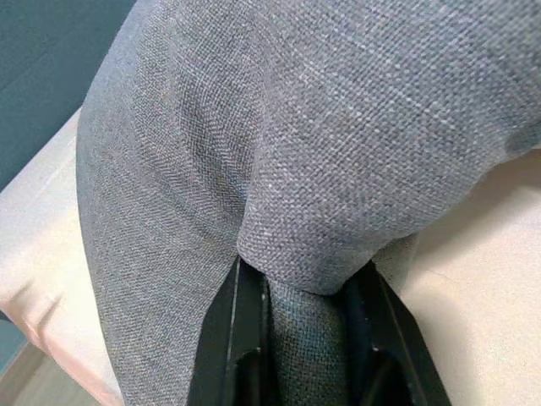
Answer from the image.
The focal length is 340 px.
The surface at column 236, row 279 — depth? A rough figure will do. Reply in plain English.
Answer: 0.07 metres, roughly.
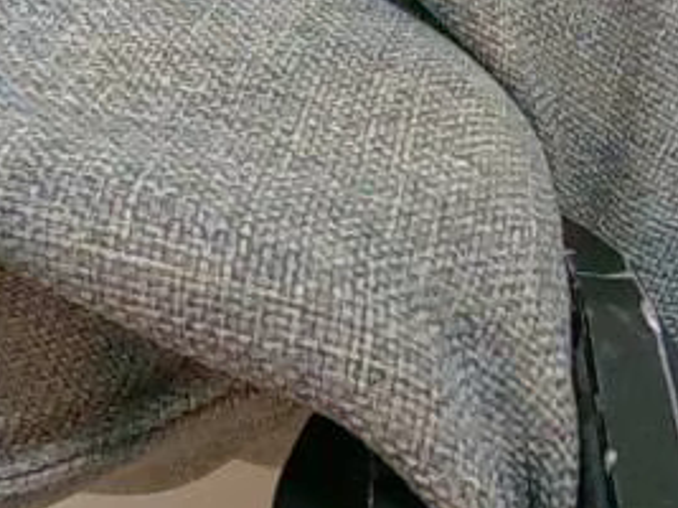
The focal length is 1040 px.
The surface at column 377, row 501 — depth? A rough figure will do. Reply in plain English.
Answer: 0.07 metres, roughly.
